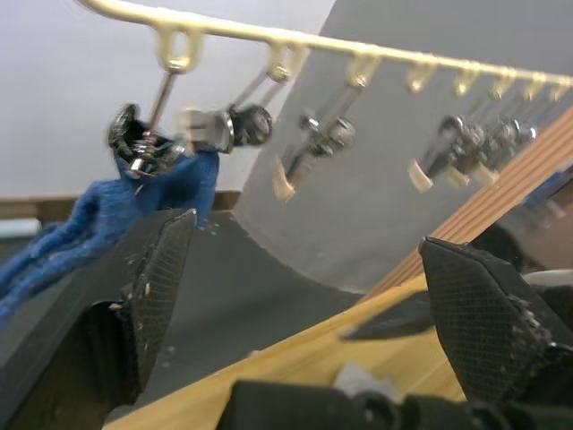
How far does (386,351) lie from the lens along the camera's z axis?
343 millimetres

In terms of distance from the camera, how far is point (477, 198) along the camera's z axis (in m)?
0.54

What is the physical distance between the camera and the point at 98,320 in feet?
0.20

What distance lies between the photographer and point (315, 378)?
0.991ft

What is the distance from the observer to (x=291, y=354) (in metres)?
0.32

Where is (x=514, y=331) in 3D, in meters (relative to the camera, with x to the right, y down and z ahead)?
(0.045, 0.023, 0.068)

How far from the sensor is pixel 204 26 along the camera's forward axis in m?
0.13

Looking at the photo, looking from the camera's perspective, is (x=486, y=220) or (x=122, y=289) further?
(x=486, y=220)

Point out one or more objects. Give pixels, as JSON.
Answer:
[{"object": "silver clip", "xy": [135, 148]}]

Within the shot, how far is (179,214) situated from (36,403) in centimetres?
5.1

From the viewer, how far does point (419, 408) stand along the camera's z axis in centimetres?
5.4

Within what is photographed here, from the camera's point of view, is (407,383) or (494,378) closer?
(494,378)

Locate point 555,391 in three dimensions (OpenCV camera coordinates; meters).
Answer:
(0.050, 0.033, 0.064)

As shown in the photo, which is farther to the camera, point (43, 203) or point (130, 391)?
point (43, 203)

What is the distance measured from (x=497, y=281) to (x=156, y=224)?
78 millimetres

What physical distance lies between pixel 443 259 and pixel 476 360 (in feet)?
0.09

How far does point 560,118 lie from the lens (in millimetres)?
435

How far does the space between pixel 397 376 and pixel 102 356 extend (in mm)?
320
